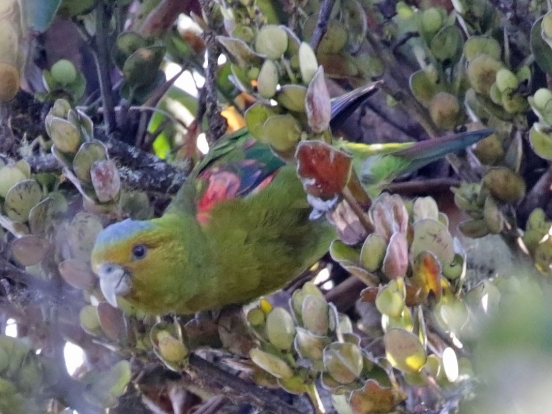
[request] Judging by the image, how wide do you think the green parrot is in millimeters?
[reply] Roughly 73 millimetres.
[request] What is the real-world size of the green parrot at its longest in millimeters?
[reply] Estimated 215 millimetres.
